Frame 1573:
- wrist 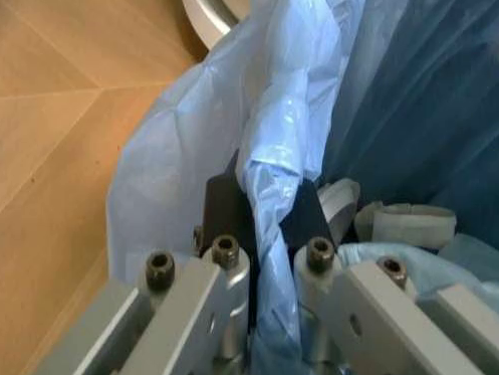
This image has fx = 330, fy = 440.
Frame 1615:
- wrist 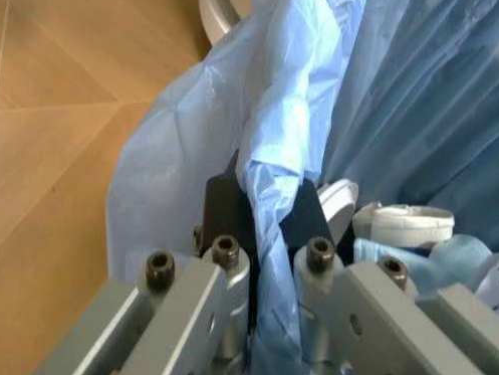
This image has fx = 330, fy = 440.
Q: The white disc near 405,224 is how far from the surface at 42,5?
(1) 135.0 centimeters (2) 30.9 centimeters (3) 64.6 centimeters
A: (3)
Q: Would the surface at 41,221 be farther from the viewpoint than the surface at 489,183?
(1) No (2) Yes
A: (2)
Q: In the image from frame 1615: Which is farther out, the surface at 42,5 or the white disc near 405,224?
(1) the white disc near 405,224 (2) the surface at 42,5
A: (2)
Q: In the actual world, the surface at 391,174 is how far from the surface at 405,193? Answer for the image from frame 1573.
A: 1.6 centimeters.
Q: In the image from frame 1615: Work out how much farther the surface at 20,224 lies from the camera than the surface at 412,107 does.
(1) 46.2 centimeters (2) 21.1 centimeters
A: (2)
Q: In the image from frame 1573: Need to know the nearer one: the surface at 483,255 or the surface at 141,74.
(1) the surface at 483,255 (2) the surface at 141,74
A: (1)
